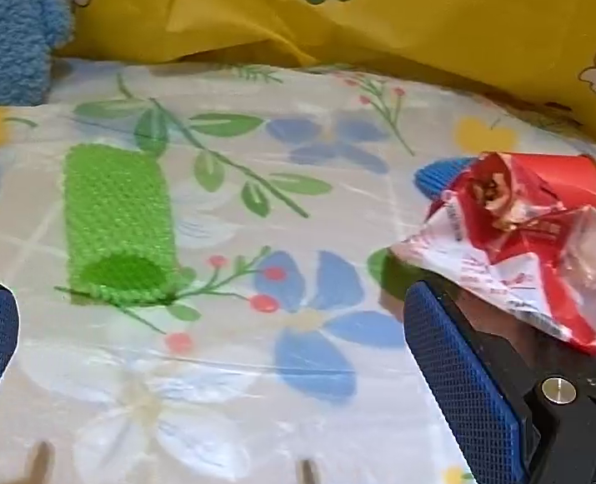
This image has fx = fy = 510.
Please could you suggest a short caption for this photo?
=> A gripper's view of assorted items on a flowery cloth.
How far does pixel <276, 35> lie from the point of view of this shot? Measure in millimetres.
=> roughly 469 mm
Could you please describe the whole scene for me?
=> A table or similar surface is covered with a pale cloth printed with blue and white flowers, green leaves and pink berries. A green mesh-textured sleeve lies on the left, and a crumpled red and white wrapper sits on the right near a red object and something blue. Something yellow runs along the back, a fuzzy blue item is at the top left, and black and blue gripper fingers reach in from the lower edges.
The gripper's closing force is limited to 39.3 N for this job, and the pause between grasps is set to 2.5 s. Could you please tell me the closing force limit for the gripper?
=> 39.3 N
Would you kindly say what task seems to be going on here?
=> A gripper appears to be getting ready to pick up or sort items on the covered surface.
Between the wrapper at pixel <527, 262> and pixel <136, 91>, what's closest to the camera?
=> the wrapper at pixel <527, 262>
